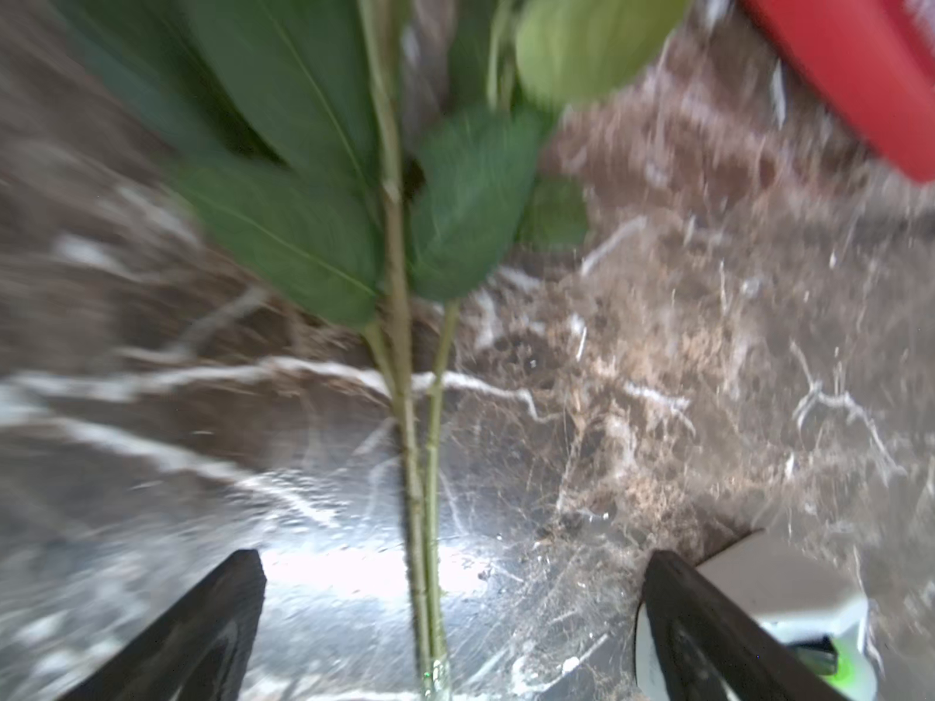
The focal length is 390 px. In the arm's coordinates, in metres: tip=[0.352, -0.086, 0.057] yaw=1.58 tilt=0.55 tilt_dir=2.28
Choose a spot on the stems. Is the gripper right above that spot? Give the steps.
Stems: pixel (412, 486)
Going straight down, the gripper lands at: (392, 482)
Offset right in the picture: about 0.007 m
Offset up in the picture: about -0.002 m
Picture right, in the arm's axes = (cos(yaw), sin(yaw)) = (cos(1.58), sin(1.58)) = (-0.009, 1.000)
Picture up, in the arm's axes = (-sin(yaw), cos(yaw)) = (-1.000, -0.009)
Move = offset right * picture right + offset up * picture up = 0.007 * (-0.009, 1.000) + (-0.002) * (-1.000, -0.009) = (0.002, 0.007) m
New position = tip + move = (0.352, -0.086) + (0.002, 0.007) = (0.354, -0.079) m
Length of the move = sqrt(0.002^2 + 0.007^2) = 0.007 m
Lined up (within 0.02 m)? 0.007 < 0.02, so yes
